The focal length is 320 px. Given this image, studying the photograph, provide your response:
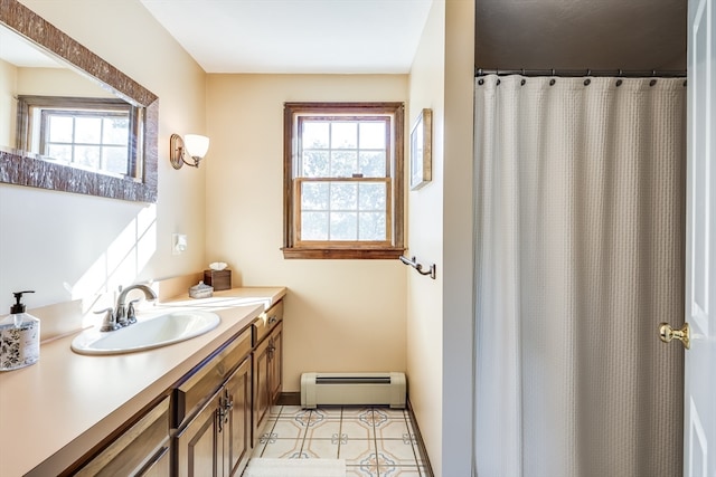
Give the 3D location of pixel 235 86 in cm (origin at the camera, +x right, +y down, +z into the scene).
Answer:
(-90, -112, 237)

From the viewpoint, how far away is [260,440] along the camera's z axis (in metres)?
1.95

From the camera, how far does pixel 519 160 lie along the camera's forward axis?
1381 mm

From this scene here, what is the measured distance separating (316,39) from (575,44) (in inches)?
60.8

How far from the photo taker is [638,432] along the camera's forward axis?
1.37 m

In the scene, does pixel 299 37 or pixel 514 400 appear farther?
pixel 299 37

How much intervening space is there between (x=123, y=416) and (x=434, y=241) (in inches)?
49.6

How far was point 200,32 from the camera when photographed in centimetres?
190

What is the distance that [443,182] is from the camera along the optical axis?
4.42 feet

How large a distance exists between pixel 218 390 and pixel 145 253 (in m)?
0.90

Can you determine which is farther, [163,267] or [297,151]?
[297,151]

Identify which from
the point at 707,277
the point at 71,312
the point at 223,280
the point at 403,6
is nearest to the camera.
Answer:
the point at 707,277

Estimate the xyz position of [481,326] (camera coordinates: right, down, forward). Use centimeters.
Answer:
(54, 39, 141)

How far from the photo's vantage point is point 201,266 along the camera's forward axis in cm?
231

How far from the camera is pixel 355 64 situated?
7.35 feet

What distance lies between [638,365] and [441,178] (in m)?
1.15

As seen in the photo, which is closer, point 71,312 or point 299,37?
point 71,312

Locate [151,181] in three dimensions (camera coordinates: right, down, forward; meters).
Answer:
(-1.10, -0.30, 1.72)

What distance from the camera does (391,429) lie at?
206 cm

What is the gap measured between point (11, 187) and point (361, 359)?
206cm

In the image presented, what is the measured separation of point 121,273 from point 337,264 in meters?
1.29

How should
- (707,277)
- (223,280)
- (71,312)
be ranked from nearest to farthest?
(707,277) → (71,312) → (223,280)

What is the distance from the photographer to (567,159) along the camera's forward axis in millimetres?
1361
